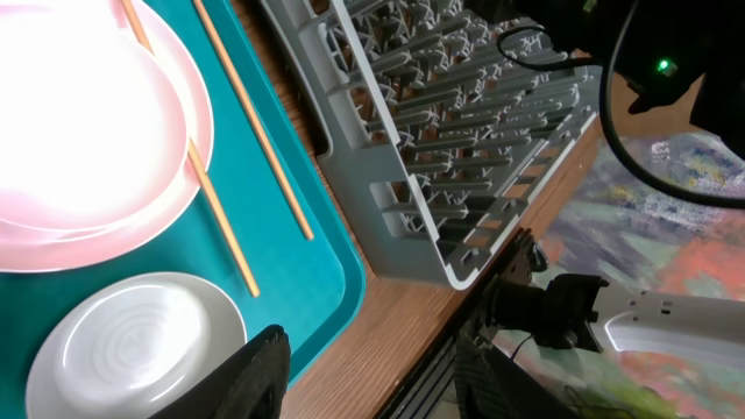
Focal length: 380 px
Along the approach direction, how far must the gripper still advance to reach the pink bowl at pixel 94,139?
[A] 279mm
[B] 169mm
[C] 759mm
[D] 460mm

[B]

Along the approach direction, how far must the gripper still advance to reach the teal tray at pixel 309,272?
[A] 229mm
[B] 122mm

[A]

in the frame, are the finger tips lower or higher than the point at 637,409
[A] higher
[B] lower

[A]

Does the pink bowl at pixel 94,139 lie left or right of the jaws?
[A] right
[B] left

[B]

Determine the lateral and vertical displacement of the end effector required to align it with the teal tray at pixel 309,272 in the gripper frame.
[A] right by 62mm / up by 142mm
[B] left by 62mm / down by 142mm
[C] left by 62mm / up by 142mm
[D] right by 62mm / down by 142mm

[B]

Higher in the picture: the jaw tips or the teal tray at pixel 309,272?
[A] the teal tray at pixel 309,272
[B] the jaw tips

[A]

